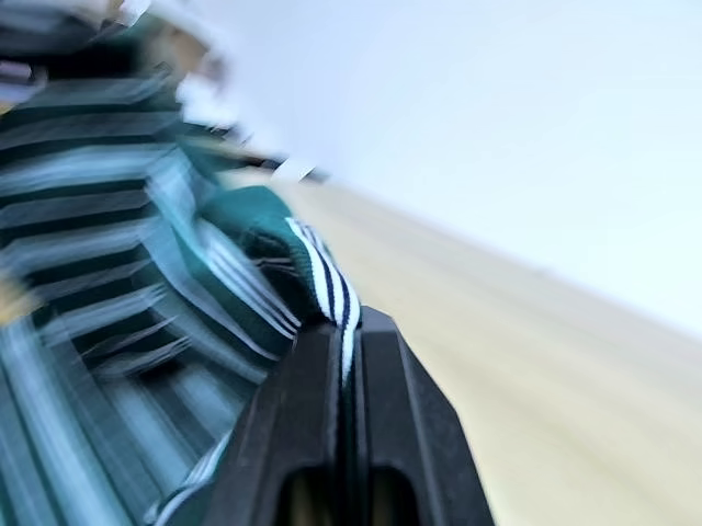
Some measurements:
Operator: what is distance of the surface at (607, 498) to the camera
Report lengths in centimeters.
Robot: 22.8 centimeters
Operator: What's the camera's distance to the surface at (55, 368)? Report lengths in centimeters.
Robot: 18.7 centimeters
Operator: At what distance from the camera does the surface at (4, 221) appear? Report lengths in centimeters.
Robot: 15.3 centimeters
Operator: Tell me the distance between the surface at (4, 221) and the surface at (320, 322). Report lengths in centimeters.
Robot: 17.7 centimeters
Operator: Of the two, the surface at (653, 457) and the surface at (667, 397), which is closest to the camera?
Robot: The surface at (653, 457)
Operator: Tell me the distance between the surface at (55, 368) and the surface at (58, 503). Report lengths in centimeters.
Robot: 7.9 centimeters
